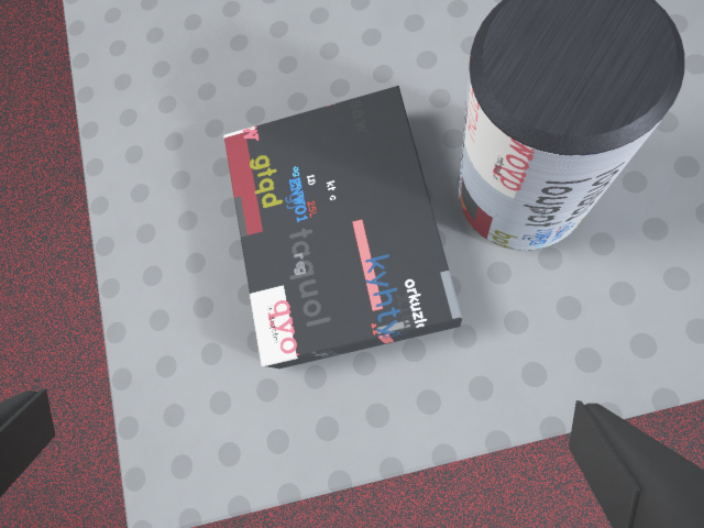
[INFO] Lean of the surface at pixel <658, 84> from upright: 90 deg
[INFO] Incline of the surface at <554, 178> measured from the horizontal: 90 deg
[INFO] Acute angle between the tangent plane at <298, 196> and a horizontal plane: 0 deg
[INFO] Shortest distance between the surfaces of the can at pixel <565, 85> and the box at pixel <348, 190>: 1.7 cm
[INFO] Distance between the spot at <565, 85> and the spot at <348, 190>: 12.4 cm
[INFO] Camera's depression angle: 73 deg
